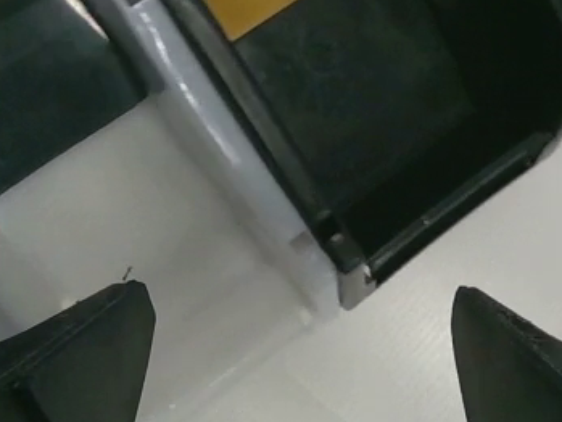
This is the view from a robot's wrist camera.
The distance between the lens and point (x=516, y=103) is 10.3 in.
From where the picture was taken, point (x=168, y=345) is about 11.0 in away.
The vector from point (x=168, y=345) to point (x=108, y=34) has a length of 5.3 in.
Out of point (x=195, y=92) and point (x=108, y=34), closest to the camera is point (x=195, y=92).
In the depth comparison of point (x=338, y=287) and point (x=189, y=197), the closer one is point (x=338, y=287).
